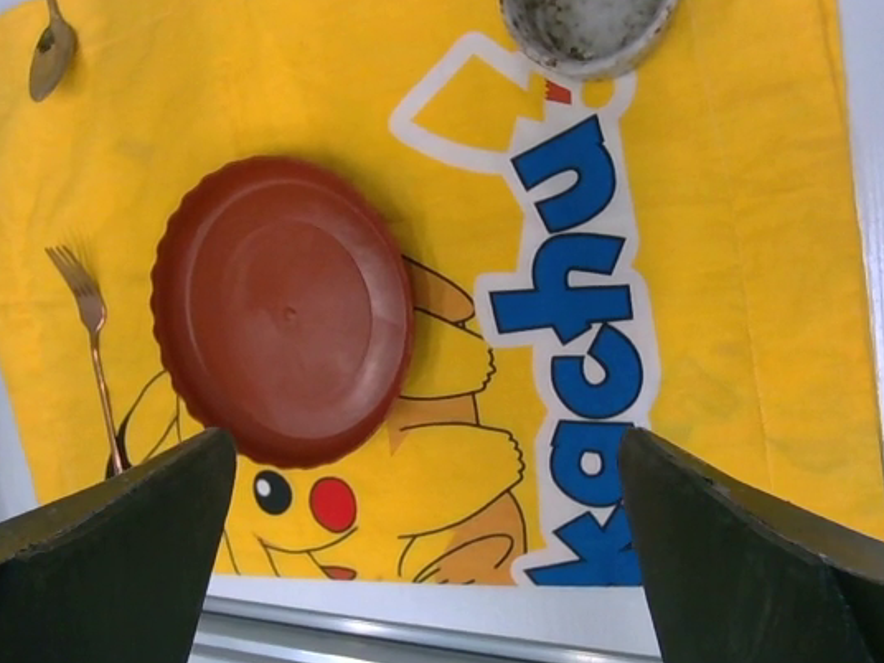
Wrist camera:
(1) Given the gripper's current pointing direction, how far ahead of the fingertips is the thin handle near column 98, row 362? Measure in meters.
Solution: 0.198 m.
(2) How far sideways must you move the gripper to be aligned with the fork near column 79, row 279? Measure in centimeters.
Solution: 23.8 cm left.
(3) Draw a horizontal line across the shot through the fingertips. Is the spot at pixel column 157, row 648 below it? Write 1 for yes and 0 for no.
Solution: 1.
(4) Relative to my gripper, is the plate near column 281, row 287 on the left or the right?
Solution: Left.
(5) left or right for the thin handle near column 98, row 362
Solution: Left.
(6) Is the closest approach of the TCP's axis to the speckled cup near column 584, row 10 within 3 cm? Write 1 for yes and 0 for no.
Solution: 0
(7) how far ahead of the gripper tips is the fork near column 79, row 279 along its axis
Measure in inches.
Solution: 9.2 in.
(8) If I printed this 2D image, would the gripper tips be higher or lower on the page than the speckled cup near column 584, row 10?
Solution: Lower.
